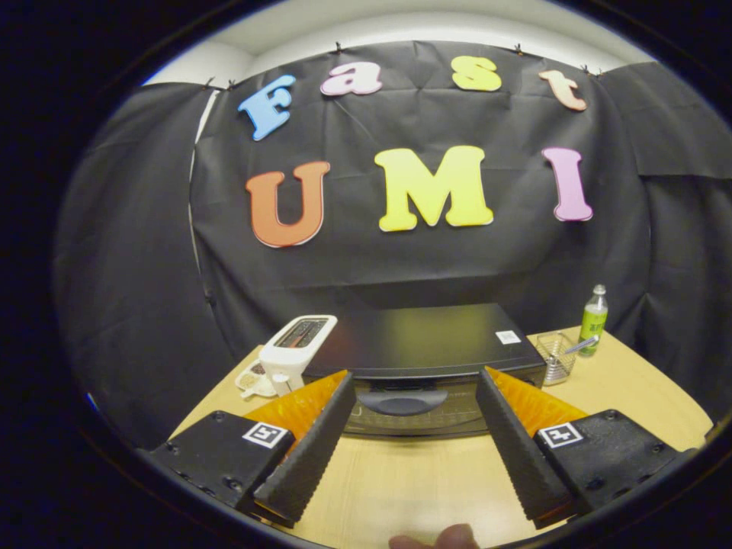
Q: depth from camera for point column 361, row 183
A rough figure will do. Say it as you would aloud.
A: Sixty-nine centimetres
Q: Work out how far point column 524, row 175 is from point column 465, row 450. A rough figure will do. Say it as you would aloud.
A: Eighty centimetres
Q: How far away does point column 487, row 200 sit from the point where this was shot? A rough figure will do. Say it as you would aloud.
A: Sixty-three centimetres
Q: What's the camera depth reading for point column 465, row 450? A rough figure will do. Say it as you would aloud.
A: Twenty-six centimetres
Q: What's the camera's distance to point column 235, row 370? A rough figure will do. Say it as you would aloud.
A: Fifty-six centimetres
